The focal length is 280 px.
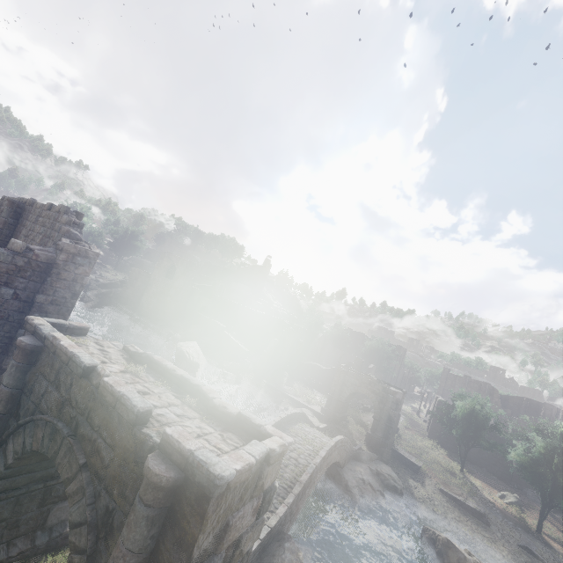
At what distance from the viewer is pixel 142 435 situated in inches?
197

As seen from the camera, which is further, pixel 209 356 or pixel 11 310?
pixel 209 356

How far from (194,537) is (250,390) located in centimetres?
3293

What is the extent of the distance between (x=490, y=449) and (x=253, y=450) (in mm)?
37279

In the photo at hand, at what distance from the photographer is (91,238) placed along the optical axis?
74.8 m

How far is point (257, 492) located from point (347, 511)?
798 inches

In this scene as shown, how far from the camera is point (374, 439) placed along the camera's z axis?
29719 mm

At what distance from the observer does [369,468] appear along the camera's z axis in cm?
2417

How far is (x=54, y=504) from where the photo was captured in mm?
7961

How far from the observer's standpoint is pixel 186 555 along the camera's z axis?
402 centimetres

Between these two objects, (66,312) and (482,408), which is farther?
(482,408)

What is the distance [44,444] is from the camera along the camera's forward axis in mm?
6121

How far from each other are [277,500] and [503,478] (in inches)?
1560

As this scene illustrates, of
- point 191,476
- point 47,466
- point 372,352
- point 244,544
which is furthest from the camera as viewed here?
point 372,352

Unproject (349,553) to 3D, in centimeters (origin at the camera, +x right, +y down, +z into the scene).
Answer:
(403, 1608, 1662)

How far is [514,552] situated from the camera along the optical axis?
21.7 metres

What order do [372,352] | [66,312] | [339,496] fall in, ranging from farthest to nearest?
[372,352], [339,496], [66,312]

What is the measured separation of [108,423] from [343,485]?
21526 millimetres

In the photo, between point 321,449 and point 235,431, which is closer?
point 235,431

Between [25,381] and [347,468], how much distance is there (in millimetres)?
23059

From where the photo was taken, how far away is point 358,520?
796 inches

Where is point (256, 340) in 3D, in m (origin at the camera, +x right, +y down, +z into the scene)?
(-4.71, 11.17, 52.94)

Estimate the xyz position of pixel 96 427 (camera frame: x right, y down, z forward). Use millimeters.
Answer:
(-3674, 2906, 5586)
